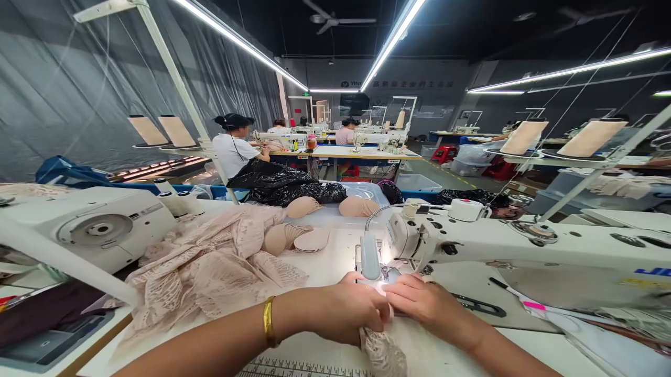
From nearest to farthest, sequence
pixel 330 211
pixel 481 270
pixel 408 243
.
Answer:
pixel 408 243 → pixel 481 270 → pixel 330 211

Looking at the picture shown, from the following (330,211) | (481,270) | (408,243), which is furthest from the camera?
(330,211)

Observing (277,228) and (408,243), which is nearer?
(408,243)

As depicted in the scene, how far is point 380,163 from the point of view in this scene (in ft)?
5.952

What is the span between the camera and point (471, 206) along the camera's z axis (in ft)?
0.857

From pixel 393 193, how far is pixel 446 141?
4140 millimetres

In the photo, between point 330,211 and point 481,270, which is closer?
point 481,270

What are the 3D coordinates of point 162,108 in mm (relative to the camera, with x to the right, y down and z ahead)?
(-2265, -1402, 2128)

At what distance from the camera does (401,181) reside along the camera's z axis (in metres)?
2.139

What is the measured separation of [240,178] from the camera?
1.739 feet

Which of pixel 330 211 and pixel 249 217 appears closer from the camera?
pixel 249 217

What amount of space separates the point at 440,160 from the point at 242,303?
14.866 ft

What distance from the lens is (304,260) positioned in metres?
0.391

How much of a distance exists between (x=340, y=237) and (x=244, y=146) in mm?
1239

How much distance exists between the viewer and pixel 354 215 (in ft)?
1.752

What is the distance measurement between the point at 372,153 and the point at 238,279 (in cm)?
164.8

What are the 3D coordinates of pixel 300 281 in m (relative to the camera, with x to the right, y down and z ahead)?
(-0.073, 0.262, 0.343)

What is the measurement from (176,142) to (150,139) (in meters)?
0.125

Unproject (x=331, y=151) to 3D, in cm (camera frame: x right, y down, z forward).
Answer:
(-3.1, -50.1, 167.0)

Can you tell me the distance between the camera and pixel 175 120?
447 mm

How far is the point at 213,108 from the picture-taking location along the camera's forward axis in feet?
9.456

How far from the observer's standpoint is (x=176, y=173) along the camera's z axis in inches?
101.85

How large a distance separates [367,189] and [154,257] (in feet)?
2.418
